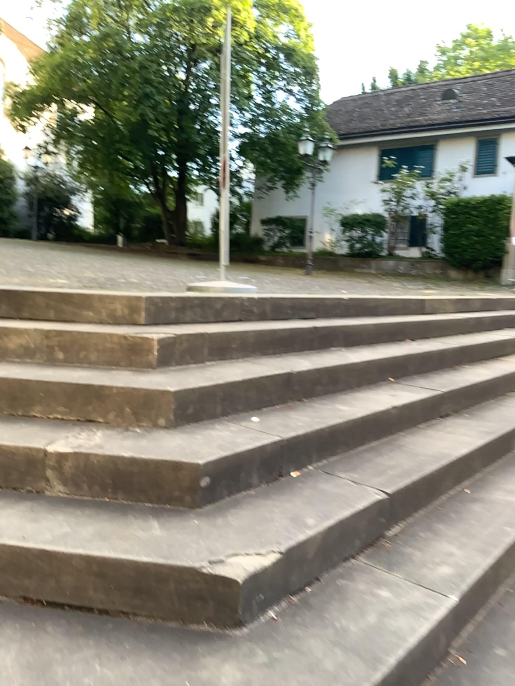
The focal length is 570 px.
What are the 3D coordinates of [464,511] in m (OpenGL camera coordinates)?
(0.80, -0.68, -2.22)

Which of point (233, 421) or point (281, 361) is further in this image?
point (281, 361)

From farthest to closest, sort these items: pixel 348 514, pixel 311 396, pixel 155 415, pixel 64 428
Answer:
1. pixel 311 396
2. pixel 155 415
3. pixel 64 428
4. pixel 348 514

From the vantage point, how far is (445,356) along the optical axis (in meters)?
3.94

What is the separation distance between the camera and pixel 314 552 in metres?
1.62

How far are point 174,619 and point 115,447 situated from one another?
0.57m

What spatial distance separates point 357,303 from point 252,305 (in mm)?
1148

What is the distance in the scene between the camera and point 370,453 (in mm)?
2410

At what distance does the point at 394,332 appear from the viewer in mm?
4082

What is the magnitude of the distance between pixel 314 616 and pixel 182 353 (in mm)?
1383

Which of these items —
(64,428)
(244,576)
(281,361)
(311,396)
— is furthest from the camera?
(281,361)

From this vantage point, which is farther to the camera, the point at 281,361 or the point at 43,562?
the point at 281,361

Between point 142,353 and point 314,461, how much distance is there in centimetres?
85

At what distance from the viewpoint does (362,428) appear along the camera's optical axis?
2.53 metres

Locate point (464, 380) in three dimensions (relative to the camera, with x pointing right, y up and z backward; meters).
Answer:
(1.32, -0.29, -3.65)

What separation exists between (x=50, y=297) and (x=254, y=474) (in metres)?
1.48

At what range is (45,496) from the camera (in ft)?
5.83

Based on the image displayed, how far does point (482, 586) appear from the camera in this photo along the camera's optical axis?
1.88 meters

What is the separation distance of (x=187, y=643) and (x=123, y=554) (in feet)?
0.86

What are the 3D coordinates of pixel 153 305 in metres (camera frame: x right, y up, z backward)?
(-0.51, 0.15, -2.86)

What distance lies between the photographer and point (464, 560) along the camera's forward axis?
6.06ft

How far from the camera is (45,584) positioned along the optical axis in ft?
4.86

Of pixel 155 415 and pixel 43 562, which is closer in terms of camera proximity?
pixel 43 562
